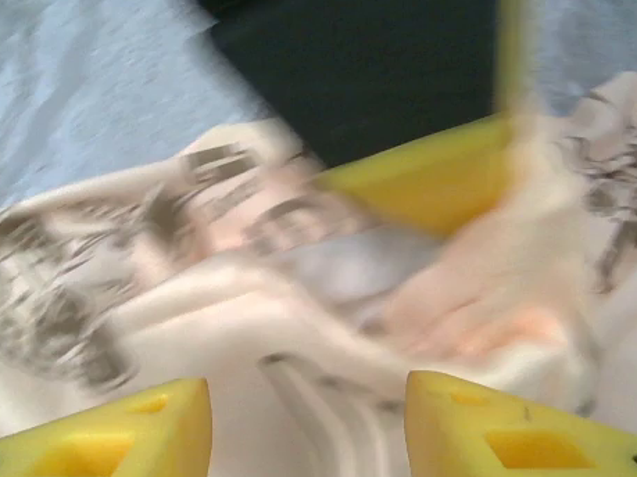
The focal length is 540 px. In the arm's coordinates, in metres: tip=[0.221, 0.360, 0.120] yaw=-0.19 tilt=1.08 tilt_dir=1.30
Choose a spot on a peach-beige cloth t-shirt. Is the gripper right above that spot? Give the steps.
Peach-beige cloth t-shirt: at (204, 279)
Going straight down, the gripper lands at: (284, 452)
Offset right in the picture ≈ -0.021 m
Offset up in the picture ≈ 0.034 m
Picture right, in the arm's axes = (cos(yaw), sin(yaw)) = (cos(-0.19), sin(-0.19)) = (0.982, -0.189)
Picture up, in the arm's axes = (-sin(yaw), cos(yaw)) = (0.189, 0.982)
Move = offset right * picture right + offset up * picture up = -0.021 * (0.982, -0.189) + 0.034 * (0.189, 0.982) = (-0.014, 0.037) m
Goal = tip + move = (0.221, 0.360) + (-0.014, 0.037) = (0.207, 0.397) m
Length of the move = sqrt((-0.014)^2 + 0.037^2) = 0.040 m
Lined up (within 0.02 m)? 0.040 >= 0.02, so no
